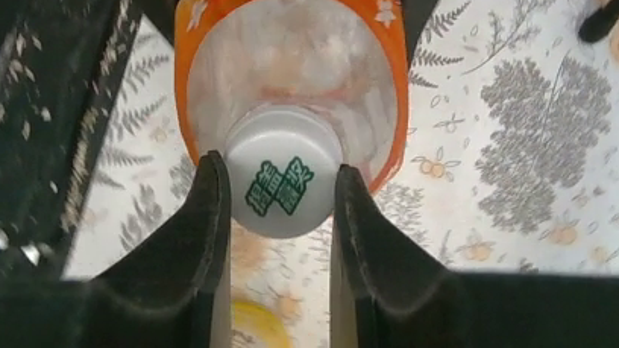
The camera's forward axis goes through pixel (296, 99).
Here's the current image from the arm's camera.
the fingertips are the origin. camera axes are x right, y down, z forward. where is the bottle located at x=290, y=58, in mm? (0, -31, 28)
